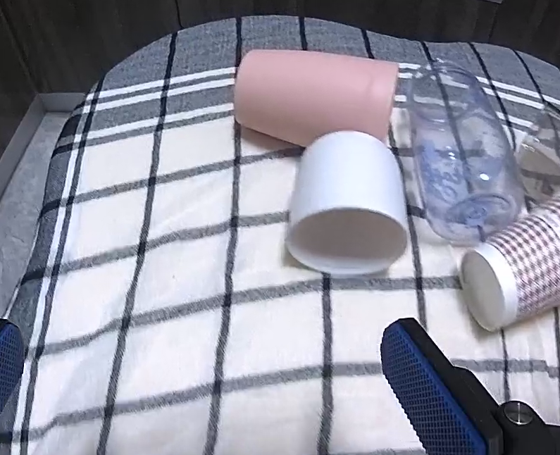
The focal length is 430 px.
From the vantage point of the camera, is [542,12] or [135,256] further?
[542,12]

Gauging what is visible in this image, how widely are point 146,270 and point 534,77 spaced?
1.414ft

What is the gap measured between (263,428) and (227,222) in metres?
0.133

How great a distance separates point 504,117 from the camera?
35.5 centimetres

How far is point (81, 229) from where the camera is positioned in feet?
0.896

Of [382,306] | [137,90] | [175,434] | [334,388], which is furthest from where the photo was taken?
[137,90]

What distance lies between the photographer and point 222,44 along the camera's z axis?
388 millimetres

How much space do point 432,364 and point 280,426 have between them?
0.496 feet

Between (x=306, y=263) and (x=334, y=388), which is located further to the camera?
(x=306, y=263)

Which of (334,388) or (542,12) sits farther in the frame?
(542,12)

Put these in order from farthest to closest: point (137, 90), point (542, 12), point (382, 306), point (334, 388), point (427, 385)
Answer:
point (542, 12) → point (137, 90) → point (382, 306) → point (334, 388) → point (427, 385)

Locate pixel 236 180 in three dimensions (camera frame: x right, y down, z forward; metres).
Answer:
(-0.030, -0.033, 0.302)

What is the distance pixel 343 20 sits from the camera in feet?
2.366

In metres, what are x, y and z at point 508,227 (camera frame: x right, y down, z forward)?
(0.145, 0.002, 0.247)

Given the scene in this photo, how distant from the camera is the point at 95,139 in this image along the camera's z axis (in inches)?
12.47

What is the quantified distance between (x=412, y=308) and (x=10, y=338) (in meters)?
0.229

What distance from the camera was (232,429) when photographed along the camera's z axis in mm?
215

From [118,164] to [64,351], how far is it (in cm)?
14.5

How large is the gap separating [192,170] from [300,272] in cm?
10.8

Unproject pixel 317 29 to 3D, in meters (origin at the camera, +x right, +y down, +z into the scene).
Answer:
(0.044, -0.199, 0.408)

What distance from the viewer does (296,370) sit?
0.776ft

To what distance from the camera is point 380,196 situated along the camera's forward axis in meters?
0.222

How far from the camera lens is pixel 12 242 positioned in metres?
0.792
